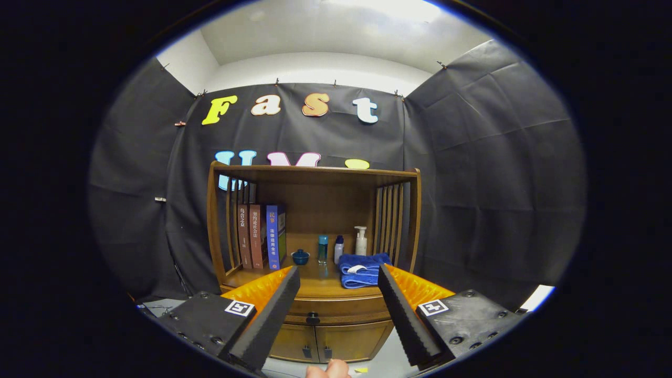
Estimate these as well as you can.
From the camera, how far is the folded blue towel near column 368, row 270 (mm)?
Approximately 459mm.

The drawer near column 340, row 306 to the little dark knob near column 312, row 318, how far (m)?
Approximately 0.095m.

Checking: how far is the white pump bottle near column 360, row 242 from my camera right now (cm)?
Approximately 64.1cm.

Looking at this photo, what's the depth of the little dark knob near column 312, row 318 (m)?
Approximately 0.355m.

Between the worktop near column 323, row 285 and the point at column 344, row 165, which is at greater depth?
The point at column 344, row 165.

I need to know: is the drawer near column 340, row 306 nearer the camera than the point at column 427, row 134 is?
Yes.

